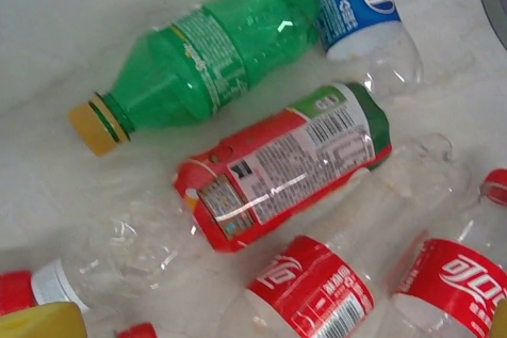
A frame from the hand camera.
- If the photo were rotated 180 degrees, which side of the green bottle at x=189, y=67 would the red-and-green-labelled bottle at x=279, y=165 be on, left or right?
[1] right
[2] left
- [2] left
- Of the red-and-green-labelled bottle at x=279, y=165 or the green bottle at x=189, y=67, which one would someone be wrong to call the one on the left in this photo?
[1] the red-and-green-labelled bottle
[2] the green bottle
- [1] the red-and-green-labelled bottle
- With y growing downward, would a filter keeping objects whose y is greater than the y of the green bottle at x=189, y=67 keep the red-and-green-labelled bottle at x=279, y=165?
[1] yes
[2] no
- [1] yes
